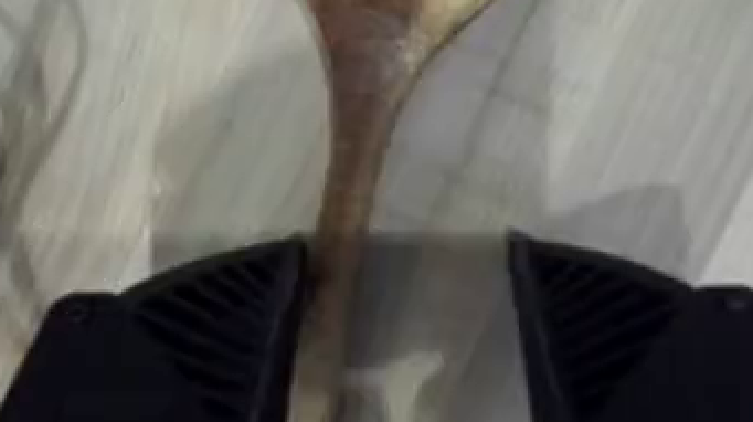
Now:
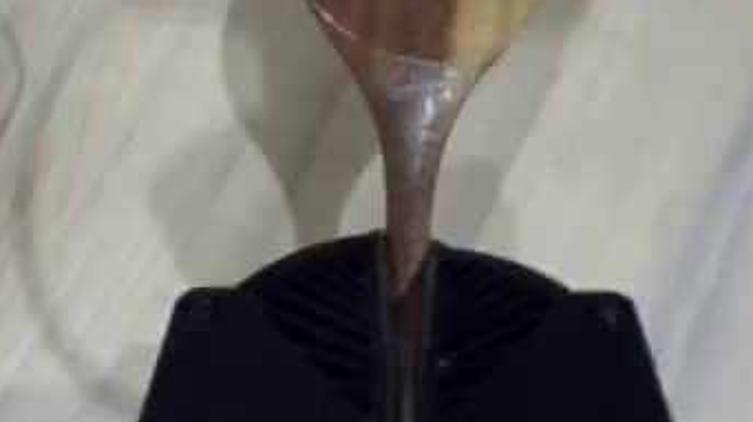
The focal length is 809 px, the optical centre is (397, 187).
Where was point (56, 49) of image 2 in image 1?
[127, 3]
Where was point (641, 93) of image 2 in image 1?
out of view
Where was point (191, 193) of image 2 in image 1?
[313, 197]
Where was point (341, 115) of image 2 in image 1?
[518, 84]
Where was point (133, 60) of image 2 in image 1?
[230, 15]
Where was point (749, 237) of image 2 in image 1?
out of view
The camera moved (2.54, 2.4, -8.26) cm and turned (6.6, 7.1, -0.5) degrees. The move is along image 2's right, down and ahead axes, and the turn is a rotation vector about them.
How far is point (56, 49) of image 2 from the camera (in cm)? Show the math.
Same point in image 1: (127, 3)
Lens distortion: small
Corrected for the turn = (127, 3) rotated by (-6.6, -7.1, 0.5) degrees = (18, 89)
Disparity in y = 89 - 49 = 40 px
Pixels from centre = 89 - 187 = -98 px
Depth = (focal length * move down - pixels from centre * move ahead) / disparity = (809 * 2.4 - (-98) * (-8.26)) / 40 = (1941.6 - 809.48) / 40 = 1132.12 / 40 = 28.3 cm
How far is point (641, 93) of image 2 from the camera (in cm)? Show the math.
Same point in image 1: out of view, so can't triangulate
Depth by eye: about 31.0 cm
